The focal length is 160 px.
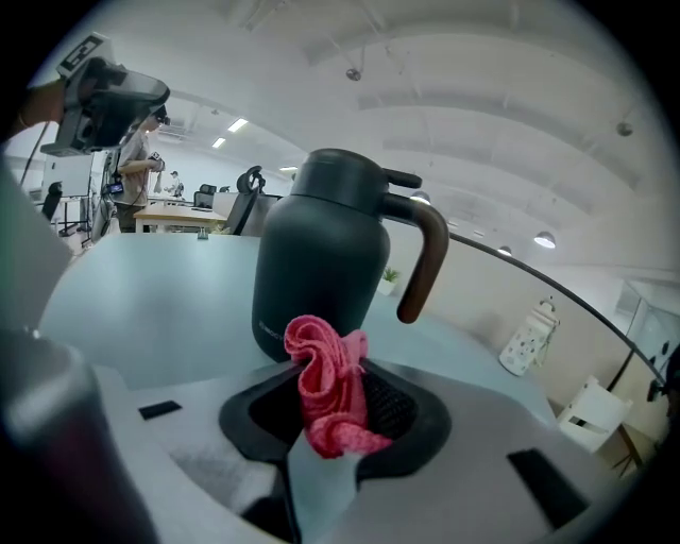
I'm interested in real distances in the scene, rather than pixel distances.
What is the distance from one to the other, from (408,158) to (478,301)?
489.9 centimetres

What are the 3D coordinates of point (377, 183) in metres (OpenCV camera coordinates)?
(0.033, -0.078, 0.121)

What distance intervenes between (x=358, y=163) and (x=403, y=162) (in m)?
5.310

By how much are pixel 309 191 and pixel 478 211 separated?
21.629 feet

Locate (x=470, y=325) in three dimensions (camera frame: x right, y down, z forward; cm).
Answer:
(39.1, 14.9, 38.7)

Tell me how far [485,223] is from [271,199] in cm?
646.8

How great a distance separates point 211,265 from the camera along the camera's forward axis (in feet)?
1.048

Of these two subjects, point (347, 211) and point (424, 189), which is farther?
point (424, 189)

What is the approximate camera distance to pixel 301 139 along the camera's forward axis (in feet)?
7.834

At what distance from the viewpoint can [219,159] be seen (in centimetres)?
417.5

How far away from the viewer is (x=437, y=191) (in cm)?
443.0

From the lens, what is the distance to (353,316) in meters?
0.139

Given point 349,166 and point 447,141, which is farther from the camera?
point 447,141

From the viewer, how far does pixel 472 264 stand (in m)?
0.373

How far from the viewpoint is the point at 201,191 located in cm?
210.2

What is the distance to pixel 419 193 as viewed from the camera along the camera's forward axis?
126.76 inches

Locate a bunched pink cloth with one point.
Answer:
(324,388)

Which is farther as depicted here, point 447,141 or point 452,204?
point 452,204
